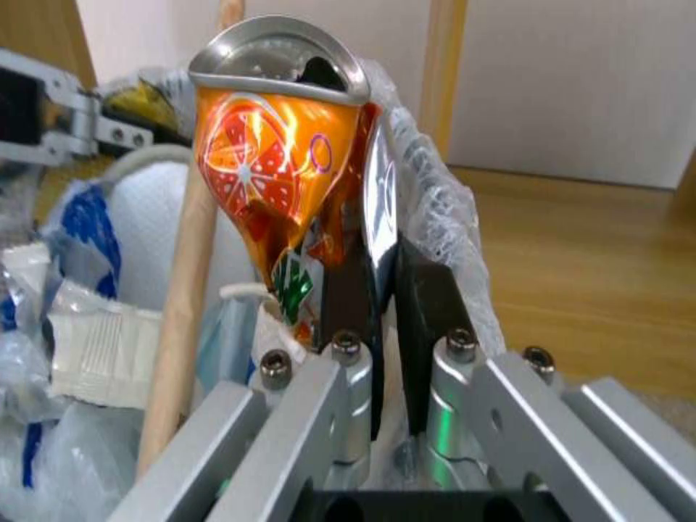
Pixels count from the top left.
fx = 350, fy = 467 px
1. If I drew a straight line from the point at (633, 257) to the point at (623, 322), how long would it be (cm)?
Just about 16.1 cm.
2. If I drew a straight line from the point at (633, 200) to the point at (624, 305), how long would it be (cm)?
Just about 32.2 cm.
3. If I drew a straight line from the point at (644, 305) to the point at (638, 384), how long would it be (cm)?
Just about 9.2 cm.
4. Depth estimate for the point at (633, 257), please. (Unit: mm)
The depth is 607 mm.
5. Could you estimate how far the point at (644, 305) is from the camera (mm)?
About 524 mm from the camera.
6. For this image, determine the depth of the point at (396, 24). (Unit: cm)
The camera is 83.5 cm from the point at (396, 24).
